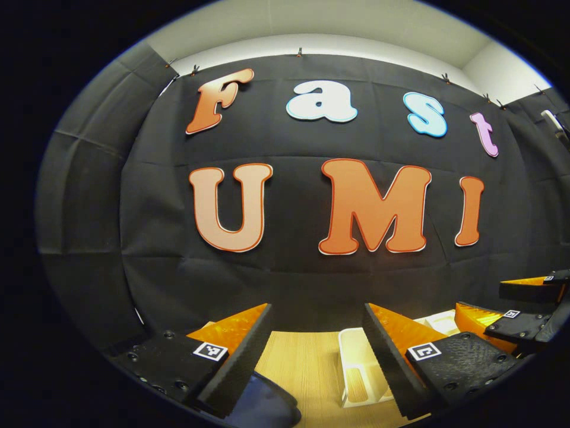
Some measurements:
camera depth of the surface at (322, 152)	51.4 centimeters
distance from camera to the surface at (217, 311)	62.9 centimeters
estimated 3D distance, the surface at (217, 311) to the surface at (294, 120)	81.5 centimeters
